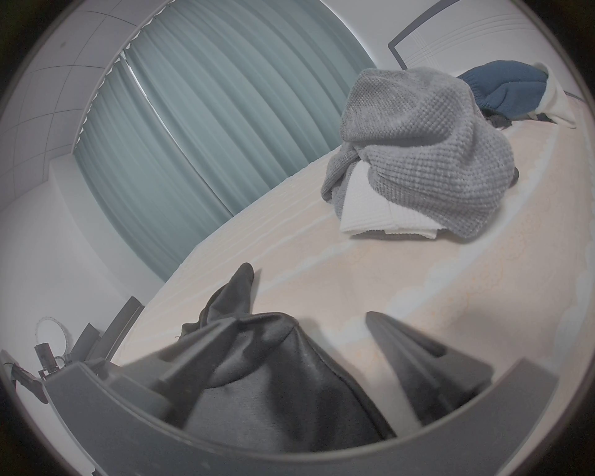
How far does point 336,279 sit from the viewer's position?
4.62 inches

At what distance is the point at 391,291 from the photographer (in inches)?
3.30

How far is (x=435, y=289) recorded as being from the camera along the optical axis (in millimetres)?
67

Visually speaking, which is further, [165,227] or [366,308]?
[165,227]

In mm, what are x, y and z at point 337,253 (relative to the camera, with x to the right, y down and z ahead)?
(36, 14, 141)

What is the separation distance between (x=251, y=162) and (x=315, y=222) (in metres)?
1.187

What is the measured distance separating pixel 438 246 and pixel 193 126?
1.617 meters

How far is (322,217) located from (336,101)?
130.1 cm

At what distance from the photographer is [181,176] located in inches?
47.75

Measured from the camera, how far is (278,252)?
212mm

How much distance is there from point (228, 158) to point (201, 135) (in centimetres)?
31.8

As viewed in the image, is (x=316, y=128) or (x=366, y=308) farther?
(x=316, y=128)

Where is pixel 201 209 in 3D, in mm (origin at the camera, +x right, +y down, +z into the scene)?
(-903, -273, 1364)

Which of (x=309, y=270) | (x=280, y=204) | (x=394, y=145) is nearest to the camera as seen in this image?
(x=394, y=145)

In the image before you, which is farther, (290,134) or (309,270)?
(290,134)

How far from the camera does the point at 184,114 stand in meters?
0.945

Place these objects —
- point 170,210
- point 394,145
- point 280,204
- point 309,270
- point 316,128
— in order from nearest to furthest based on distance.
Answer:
point 394,145 < point 309,270 < point 280,204 < point 316,128 < point 170,210

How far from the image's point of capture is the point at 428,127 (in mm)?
66

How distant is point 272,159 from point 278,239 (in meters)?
1.124

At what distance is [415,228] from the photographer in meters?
0.088

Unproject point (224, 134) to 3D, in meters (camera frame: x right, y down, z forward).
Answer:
(-0.575, -0.819, 1.063)

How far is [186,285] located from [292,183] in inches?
21.18

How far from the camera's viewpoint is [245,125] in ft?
3.416
